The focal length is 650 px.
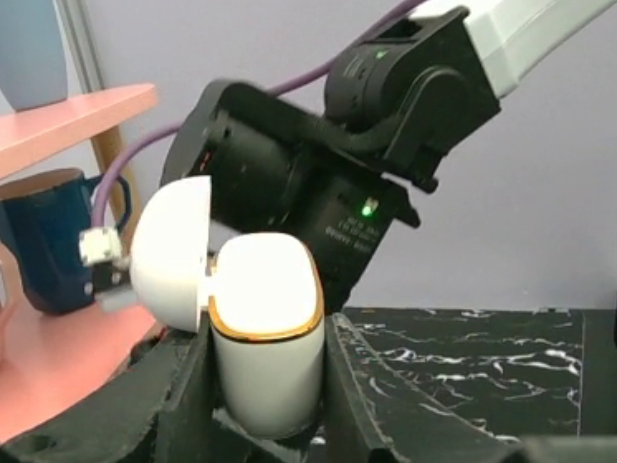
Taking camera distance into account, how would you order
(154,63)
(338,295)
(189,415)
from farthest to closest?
(154,63) → (338,295) → (189,415)

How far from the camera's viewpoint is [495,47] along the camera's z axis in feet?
1.091

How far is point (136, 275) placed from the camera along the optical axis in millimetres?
125

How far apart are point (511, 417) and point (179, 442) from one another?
1.972ft

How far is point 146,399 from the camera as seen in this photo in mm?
90

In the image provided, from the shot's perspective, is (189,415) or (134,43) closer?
(189,415)

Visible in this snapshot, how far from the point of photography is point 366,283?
0.959 m

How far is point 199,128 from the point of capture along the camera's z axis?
300mm

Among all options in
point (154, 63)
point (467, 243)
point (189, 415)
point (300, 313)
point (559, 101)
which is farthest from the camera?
point (154, 63)

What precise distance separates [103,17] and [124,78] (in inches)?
3.66

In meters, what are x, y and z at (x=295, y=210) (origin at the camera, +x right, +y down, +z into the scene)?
(-0.007, -0.010, 0.327)

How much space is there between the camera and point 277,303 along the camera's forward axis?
0.400ft

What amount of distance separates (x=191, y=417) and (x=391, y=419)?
0.030 meters

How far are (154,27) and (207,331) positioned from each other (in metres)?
0.886

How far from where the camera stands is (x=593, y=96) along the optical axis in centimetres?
76.3

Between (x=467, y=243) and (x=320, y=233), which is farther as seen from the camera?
(x=467, y=243)

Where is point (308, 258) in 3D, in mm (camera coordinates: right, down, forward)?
(0, 6, 135)

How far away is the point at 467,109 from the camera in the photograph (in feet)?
1.048

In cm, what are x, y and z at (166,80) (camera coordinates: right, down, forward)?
(-21.2, -22.5, 95.3)

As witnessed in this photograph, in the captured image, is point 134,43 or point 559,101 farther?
point 134,43

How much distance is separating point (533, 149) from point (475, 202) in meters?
0.099

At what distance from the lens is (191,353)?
0.373 ft

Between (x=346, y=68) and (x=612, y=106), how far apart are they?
530mm
